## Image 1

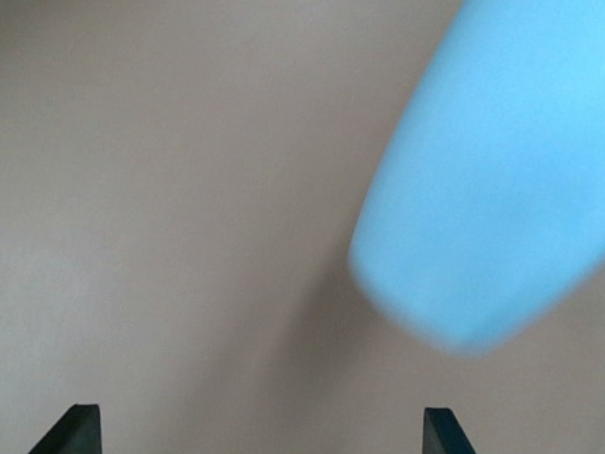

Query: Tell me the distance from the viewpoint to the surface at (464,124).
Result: 197 mm
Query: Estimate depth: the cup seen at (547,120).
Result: 183 mm
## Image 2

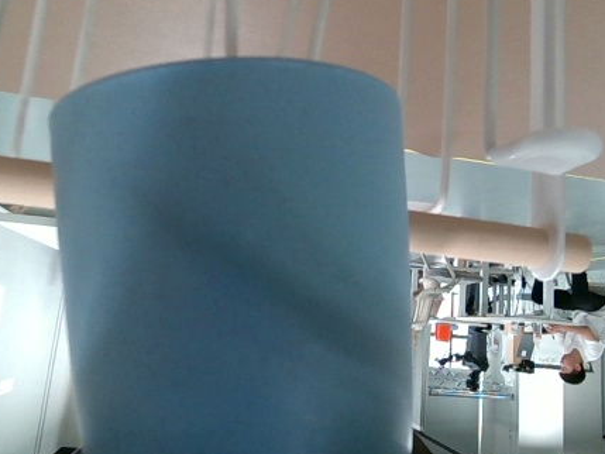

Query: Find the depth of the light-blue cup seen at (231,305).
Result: 89 mm
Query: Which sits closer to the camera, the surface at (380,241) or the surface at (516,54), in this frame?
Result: the surface at (380,241)
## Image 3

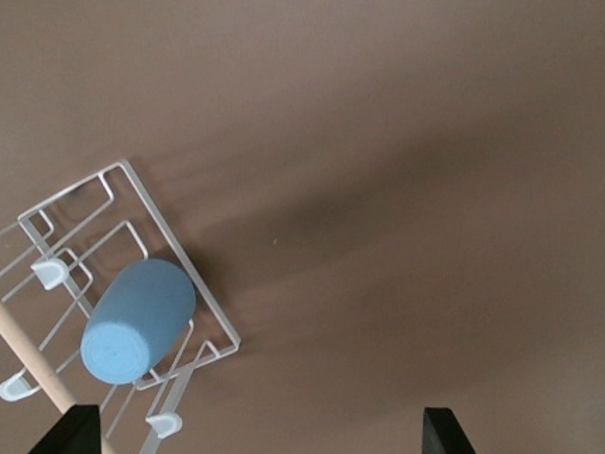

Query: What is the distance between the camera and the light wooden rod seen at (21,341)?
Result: 396 mm
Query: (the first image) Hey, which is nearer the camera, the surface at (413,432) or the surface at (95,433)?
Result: the surface at (95,433)
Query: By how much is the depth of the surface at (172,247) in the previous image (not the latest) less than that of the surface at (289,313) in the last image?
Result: 474 mm
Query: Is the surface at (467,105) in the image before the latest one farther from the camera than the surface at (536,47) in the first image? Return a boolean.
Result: true
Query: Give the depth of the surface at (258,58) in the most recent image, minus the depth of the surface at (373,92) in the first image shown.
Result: -185 mm
